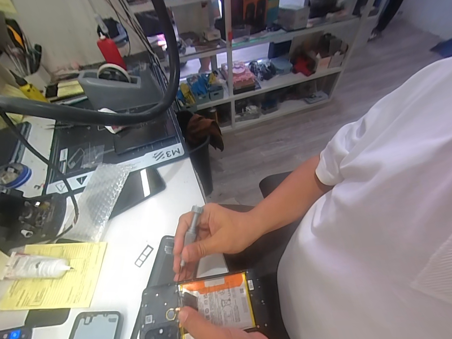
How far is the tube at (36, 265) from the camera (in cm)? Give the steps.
Endpoints: (0, 268), (73, 268)
True size ~ 13.0 cm
Size in the image = 73 - 0 = 73 px
Focal length ~ 200 px
Depth = focal length * true size / size in the image = 200 * 13.0 / 73 = 35.6 cm
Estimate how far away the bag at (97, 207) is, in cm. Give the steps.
Endpoints: (115, 164), (79, 241)
True size ~ 18.3 cm
Size in the image = sqrt((115 - 79)**2 + (241 - 164)**2) = 85 px
Depth = focal length * true size / size in the image = 200 * 18.3 / 85 = 43.1 cm
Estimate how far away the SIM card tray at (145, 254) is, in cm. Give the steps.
Endpoints: (151, 246), (136, 266)
True size ~ 4.6 cm
Size in the image = sqrt((151 - 136)**2 + (266 - 246)**2) = 25 px
Depth = focal length * true size / size in the image = 200 * 4.6 / 25 = 36.8 cm
